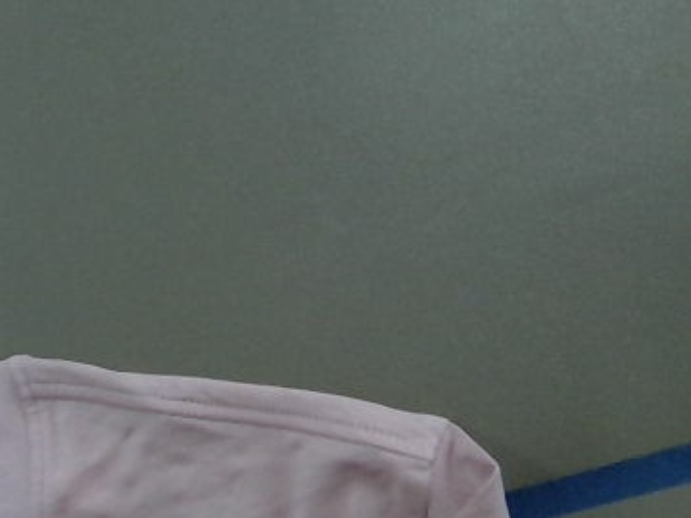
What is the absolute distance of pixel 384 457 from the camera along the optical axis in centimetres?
24.5

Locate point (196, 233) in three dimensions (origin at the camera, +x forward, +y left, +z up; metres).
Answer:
(0.269, 0.045, 0.008)

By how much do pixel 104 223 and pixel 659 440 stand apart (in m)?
0.174

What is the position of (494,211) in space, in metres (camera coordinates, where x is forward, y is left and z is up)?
(0.253, -0.042, 0.013)

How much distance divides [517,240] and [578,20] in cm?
6.5

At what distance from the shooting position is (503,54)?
25.9 centimetres

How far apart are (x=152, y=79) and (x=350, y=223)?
0.079 m

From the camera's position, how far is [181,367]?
26.5 centimetres

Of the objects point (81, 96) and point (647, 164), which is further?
point (81, 96)

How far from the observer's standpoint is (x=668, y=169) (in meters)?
0.246

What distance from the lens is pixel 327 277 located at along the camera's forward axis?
260 millimetres

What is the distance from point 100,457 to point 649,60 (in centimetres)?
19.5

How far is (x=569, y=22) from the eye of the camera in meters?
0.256

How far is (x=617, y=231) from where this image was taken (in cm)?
24.6

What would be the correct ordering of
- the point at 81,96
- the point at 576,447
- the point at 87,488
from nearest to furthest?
the point at 576,447 → the point at 87,488 → the point at 81,96

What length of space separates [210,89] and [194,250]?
50 mm

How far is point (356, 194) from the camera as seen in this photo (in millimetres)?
261

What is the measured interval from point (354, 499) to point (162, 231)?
0.099 m

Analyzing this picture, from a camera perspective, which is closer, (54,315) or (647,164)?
(647,164)

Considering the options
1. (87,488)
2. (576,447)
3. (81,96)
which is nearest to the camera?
(576,447)

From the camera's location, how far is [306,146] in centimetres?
26.6

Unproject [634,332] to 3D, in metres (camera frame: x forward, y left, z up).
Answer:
(0.242, -0.078, -0.020)
